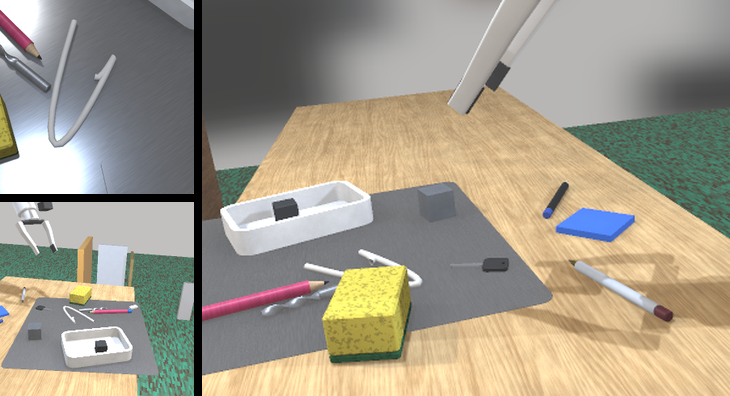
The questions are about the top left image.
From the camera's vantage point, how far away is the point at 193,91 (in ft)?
1.146

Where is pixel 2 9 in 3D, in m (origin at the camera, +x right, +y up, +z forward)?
(-0.105, 0.097, 0.360)

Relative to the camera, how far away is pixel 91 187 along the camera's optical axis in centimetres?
30.4

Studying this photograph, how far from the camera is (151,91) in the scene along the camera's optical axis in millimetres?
344

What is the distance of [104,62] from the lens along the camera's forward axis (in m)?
0.351

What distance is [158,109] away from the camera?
1.109 feet

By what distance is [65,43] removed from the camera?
34.7cm

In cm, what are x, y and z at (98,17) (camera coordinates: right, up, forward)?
(0.2, 8.9, 36.9)

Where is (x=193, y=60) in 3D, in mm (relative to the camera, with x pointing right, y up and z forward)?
(105, 40, 362)

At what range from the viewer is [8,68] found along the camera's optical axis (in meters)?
0.337

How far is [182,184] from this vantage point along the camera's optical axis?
1.030 feet

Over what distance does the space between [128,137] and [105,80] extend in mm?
63

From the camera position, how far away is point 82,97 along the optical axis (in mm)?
334
